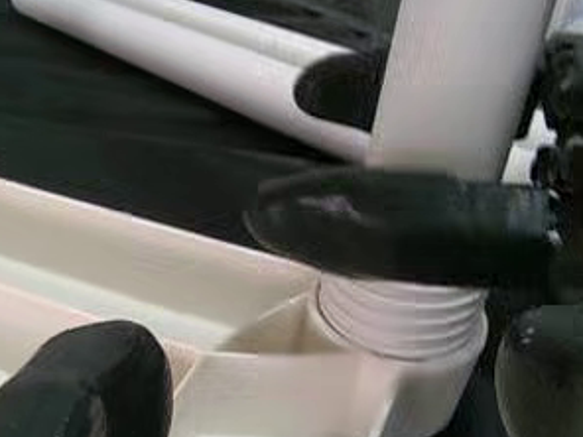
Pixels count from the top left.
distance camera to the spot at (247, 87) - 0.404 meters.
the threaded corner socket located at (398, 317) depth value - 0.214 meters.
the spot at (266, 113)–the threaded corner socket located at (398, 317) distance - 0.203 meters.
distance from the spot at (331, 262) to the spot at (247, 87) - 0.238 meters.
range to the spot at (394, 310) - 0.213 meters.
depth at the spot at (560, 369) - 0.083 meters.
